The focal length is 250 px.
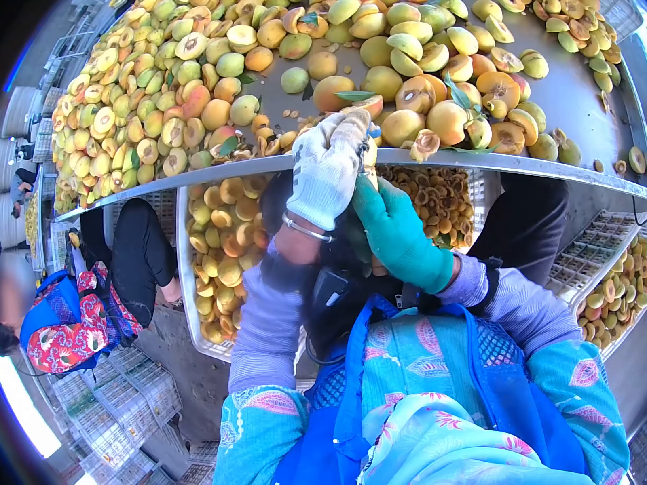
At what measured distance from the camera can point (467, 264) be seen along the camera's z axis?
0.710ft

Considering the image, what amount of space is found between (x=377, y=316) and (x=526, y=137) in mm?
344

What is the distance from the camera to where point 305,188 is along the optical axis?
0.217 metres

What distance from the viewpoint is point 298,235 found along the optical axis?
235 millimetres

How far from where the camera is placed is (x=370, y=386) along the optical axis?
201 mm

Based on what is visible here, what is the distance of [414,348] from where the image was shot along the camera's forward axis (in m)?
0.225

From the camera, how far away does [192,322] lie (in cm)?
65.3

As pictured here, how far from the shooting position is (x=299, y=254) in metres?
0.244

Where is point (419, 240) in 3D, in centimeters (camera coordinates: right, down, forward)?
(8.6, -0.2, 21.4)

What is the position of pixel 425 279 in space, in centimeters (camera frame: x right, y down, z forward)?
(9.5, 3.5, 21.8)

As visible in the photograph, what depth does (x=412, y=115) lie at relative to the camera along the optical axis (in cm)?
26.5

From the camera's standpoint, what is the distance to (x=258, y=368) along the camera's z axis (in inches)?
9.91

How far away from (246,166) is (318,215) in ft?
0.680

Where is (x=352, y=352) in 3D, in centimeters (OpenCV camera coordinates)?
(2.2, 9.1, 19.0)
